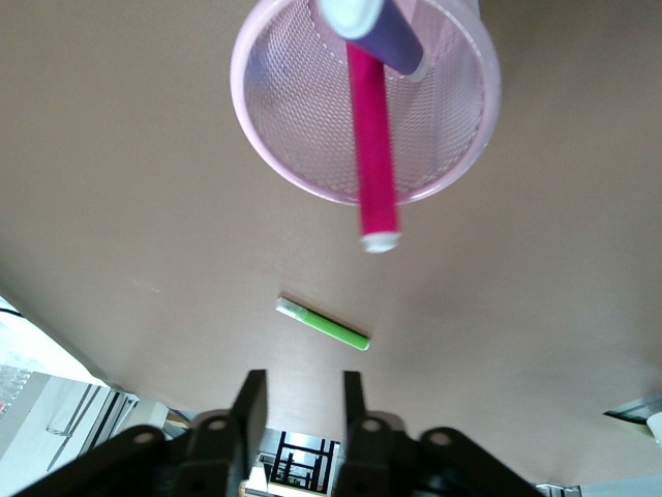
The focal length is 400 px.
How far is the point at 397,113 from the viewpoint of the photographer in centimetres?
18.6

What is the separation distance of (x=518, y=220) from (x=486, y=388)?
1.174 ft

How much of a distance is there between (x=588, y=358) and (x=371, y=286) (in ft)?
0.850

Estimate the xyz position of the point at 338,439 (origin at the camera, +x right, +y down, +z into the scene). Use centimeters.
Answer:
(1.3, 48.2, 101.4)

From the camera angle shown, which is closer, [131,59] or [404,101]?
[404,101]

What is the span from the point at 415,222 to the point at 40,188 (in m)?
0.346

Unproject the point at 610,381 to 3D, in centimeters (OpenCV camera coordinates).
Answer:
(32.9, 15.6, 47.1)

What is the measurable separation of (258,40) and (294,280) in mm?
310

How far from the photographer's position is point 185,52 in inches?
9.17

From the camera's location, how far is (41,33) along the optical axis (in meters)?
0.241

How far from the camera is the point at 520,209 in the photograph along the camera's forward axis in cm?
28.1

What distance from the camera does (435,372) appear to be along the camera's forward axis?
54.4cm

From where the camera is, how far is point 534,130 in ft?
0.757

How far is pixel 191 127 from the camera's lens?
0.278m

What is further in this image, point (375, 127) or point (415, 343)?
point (415, 343)

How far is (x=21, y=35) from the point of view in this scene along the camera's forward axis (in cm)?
24.5

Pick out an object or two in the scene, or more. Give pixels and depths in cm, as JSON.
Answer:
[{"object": "green pen", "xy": [322, 323], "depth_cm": 46.9}, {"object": "pink holder", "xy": [278, 154], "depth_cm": 16.1}, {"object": "purple pen", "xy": [391, 36], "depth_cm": 10.8}, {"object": "magenta pen", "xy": [372, 154], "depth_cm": 14.9}]

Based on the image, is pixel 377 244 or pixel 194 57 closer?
pixel 377 244
